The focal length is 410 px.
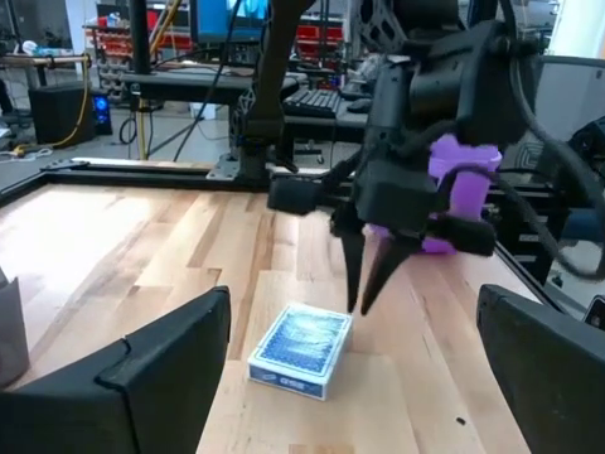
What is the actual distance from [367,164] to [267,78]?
37.6 centimetres

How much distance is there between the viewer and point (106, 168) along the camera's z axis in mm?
792

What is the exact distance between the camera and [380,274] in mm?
339

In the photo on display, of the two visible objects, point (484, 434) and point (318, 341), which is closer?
point (484, 434)

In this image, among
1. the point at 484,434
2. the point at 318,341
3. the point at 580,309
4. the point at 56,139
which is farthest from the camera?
the point at 56,139

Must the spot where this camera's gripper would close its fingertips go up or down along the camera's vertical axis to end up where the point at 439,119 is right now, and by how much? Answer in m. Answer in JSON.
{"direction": "up", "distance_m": 0.097}

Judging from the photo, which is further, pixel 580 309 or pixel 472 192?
pixel 580 309

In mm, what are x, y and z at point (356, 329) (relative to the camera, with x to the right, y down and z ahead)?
(52, 99, 392)

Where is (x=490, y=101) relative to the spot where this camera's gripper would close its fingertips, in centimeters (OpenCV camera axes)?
(10.4, -10.0, 14.4)

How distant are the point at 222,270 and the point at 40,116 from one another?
14.860 ft

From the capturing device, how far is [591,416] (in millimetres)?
66

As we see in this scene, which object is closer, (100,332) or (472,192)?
(100,332)

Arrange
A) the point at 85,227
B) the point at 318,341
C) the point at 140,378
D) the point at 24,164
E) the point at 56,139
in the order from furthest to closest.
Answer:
the point at 56,139
the point at 24,164
the point at 85,227
the point at 318,341
the point at 140,378

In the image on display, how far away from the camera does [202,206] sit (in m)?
0.671

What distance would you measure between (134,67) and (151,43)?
9.4cm

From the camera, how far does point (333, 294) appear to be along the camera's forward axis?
448mm

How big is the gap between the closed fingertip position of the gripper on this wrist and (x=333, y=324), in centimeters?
26.9

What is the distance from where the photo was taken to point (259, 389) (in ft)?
1.047

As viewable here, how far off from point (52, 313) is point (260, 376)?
0.727 feet

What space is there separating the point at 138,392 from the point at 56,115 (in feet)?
15.966

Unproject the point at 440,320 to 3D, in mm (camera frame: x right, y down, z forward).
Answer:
(141, 96, 409)

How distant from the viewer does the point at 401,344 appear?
1.227 ft

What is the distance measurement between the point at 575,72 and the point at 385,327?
1929 mm

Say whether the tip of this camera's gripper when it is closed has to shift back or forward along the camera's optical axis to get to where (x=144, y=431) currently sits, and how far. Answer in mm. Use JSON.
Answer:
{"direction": "back", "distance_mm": 44}

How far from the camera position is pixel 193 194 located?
72.0cm

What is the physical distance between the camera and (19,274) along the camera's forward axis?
46.1 centimetres

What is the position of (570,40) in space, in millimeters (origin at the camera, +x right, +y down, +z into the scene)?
(2427, -1685, 3572)
